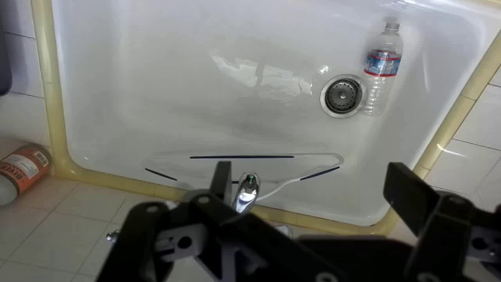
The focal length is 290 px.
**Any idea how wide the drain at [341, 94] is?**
10.0 cm

